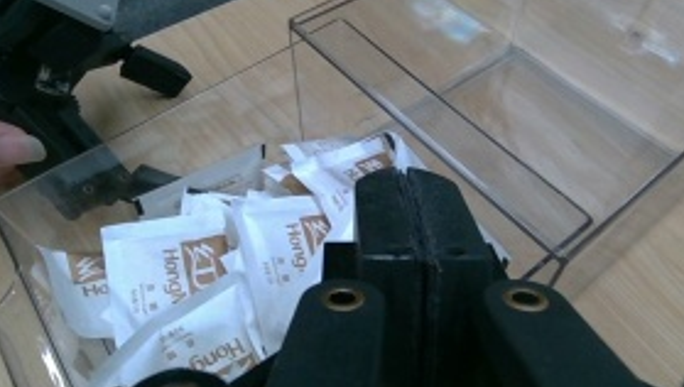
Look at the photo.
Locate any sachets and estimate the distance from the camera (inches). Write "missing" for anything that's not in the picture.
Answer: x=204, y=263, 8.7 inches
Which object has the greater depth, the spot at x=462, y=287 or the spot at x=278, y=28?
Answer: the spot at x=278, y=28
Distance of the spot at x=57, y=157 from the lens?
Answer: 10.1 inches
